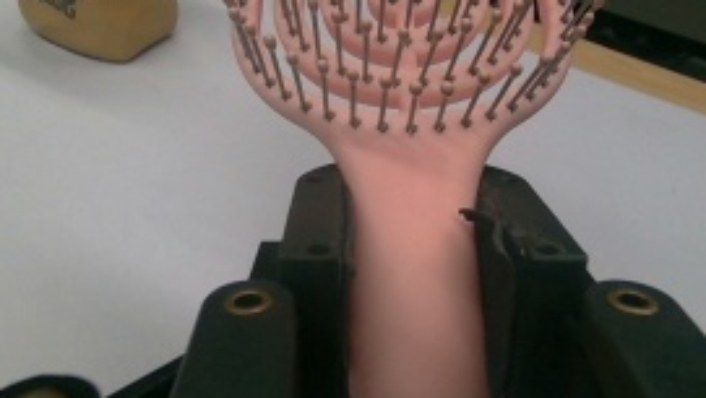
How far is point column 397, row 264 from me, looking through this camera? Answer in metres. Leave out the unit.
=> 0.09
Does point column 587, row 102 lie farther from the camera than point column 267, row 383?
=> Yes
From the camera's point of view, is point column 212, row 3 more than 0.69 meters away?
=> No
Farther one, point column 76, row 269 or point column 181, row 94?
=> point column 181, row 94
